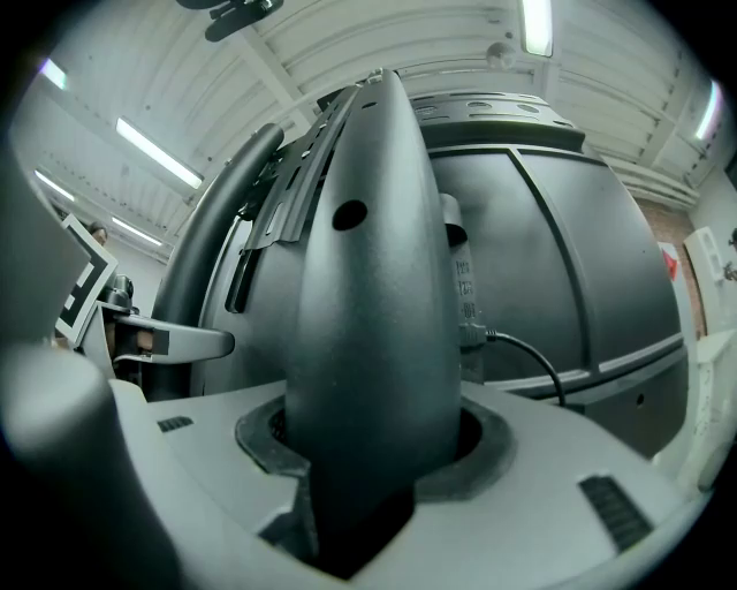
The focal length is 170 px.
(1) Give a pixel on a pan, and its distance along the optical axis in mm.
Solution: Not visible
(2) Estimate the camera's range to the dark column at x=372, y=335.
Solution: 59mm
(3) What's the camera's distance to the point at x=355, y=349?
Solution: 58mm
